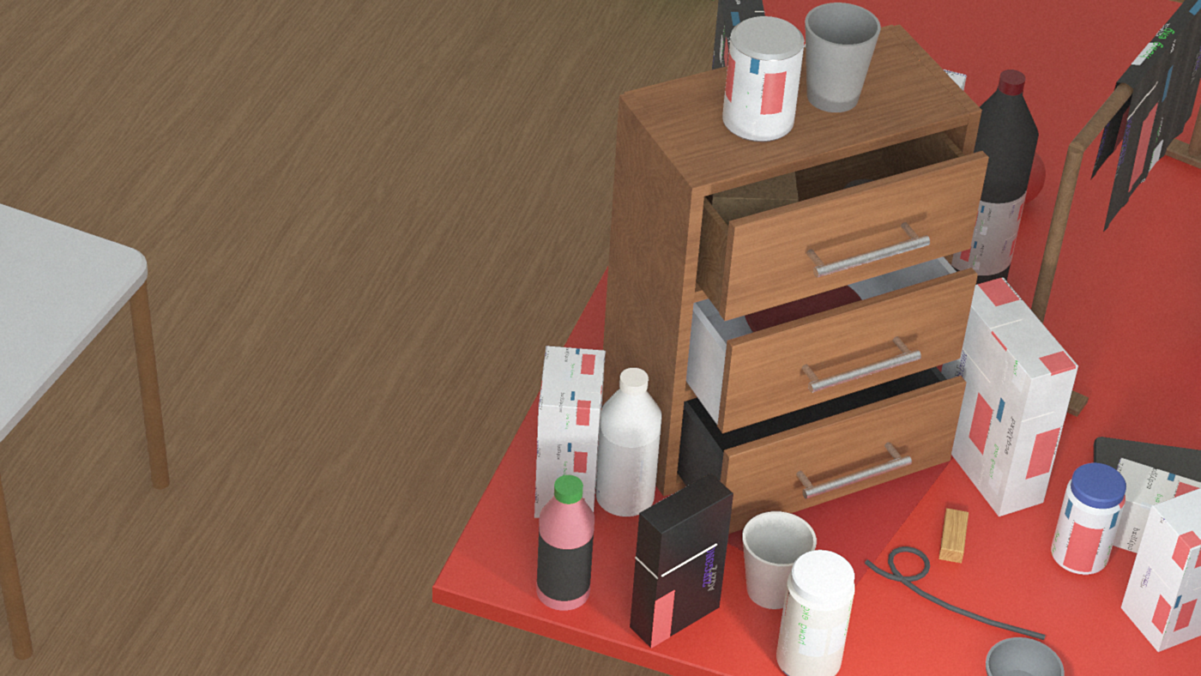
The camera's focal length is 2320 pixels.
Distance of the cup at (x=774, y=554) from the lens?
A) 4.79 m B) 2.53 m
B
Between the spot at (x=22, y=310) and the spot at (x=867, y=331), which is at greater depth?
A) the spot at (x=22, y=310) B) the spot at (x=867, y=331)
A
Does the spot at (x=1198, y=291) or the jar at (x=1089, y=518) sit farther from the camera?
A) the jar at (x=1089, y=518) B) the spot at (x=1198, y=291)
B
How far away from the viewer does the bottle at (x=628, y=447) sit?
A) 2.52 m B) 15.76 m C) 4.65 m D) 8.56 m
A
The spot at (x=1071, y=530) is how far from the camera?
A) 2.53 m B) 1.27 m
A
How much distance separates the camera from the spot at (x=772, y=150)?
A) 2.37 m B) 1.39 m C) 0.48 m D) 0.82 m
A
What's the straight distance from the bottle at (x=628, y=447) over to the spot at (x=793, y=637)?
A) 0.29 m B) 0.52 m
A
